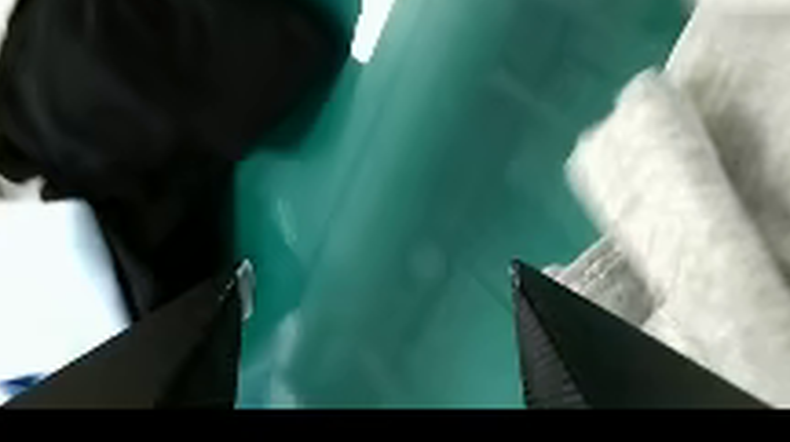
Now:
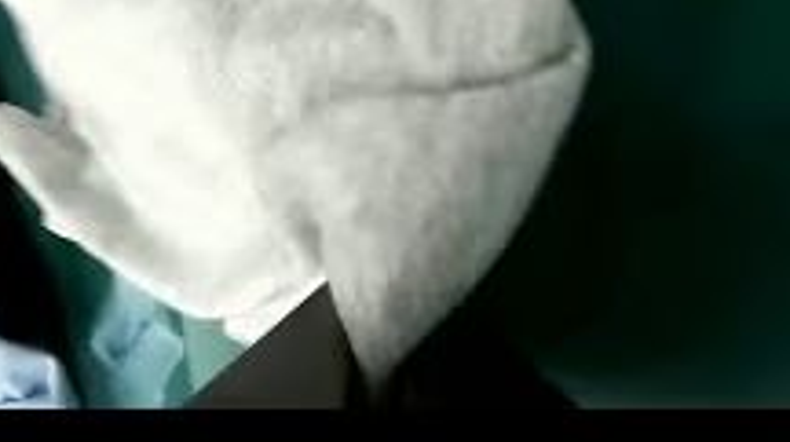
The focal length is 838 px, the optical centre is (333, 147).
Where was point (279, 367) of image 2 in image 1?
on the gripper
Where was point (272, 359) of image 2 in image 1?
on the gripper
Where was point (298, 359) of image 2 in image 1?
on the gripper
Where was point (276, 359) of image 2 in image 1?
on the gripper
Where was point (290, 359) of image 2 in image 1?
on the gripper
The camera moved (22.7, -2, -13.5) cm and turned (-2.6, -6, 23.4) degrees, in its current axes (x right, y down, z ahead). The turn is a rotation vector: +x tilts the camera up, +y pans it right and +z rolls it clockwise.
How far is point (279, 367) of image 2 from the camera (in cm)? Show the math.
In image 1: it moves with the camera, so can't triangulate
Depth by eye ≈ 13.9 cm
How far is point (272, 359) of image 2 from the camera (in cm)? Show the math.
In image 1: it moves with the camera, so can't triangulate
Depth by eye ≈ 14.2 cm
